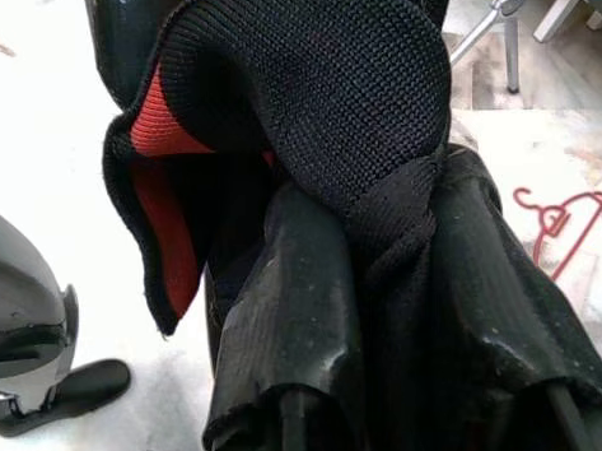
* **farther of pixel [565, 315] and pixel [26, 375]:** Pixel [26, 375]
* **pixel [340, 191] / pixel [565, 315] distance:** 0.032 m
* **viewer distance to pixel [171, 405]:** 0.777 m
